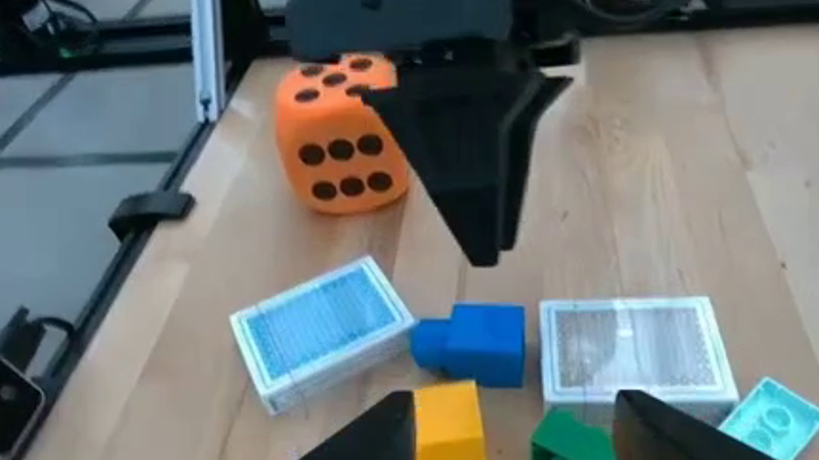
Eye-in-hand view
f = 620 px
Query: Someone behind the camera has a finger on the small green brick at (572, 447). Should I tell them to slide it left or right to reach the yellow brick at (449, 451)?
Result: left
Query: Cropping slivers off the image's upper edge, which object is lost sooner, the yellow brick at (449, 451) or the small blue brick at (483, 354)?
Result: the small blue brick
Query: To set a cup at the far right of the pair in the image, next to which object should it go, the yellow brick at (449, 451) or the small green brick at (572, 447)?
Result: the small green brick
